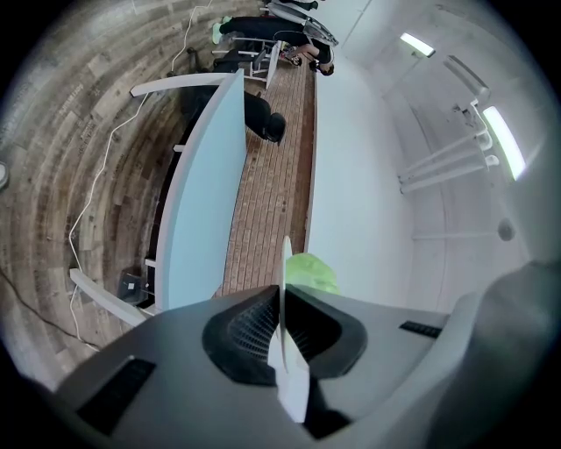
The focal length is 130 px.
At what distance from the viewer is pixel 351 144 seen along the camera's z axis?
4.216 ft

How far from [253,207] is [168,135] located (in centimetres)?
103.8

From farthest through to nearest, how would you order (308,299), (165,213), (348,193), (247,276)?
(348,193) > (247,276) > (165,213) > (308,299)

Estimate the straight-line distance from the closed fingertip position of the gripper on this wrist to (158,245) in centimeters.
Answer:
36.7

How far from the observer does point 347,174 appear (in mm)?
1210

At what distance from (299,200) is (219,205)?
2.464ft

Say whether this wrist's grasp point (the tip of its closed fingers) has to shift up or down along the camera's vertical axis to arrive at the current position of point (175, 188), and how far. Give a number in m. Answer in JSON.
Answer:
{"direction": "up", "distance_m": 0.143}

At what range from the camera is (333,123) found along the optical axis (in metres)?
1.274

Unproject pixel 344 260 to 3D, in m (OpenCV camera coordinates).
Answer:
(0.570, 0.341, 1.093)

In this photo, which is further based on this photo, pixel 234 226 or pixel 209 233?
pixel 234 226

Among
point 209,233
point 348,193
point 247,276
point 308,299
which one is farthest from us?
point 348,193

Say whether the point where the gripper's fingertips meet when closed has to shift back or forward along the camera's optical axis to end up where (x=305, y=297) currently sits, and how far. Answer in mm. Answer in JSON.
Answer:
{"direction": "back", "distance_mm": 28}

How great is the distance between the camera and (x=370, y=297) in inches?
43.95

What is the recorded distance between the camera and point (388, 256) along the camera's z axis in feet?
3.986

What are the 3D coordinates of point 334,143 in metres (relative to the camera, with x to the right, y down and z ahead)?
(0.575, -0.840, 1.229)

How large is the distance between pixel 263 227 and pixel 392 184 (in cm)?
167.1

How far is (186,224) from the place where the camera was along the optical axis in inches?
13.69

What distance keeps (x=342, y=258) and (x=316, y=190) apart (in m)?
0.644

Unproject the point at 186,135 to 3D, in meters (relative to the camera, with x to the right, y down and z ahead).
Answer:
(-0.964, -0.889, 1.040)

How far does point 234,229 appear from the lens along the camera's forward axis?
1.064 meters

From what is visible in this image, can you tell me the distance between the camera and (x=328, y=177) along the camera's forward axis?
1.156 meters

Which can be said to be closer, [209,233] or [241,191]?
[209,233]

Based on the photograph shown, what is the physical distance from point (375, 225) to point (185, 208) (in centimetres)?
154.8

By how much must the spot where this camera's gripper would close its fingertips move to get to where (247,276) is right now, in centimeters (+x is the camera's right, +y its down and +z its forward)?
(-28.2, 40.4, 93.2)

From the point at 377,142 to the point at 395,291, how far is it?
1953 millimetres

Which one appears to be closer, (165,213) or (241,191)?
(165,213)

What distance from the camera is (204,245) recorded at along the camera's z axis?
528 millimetres
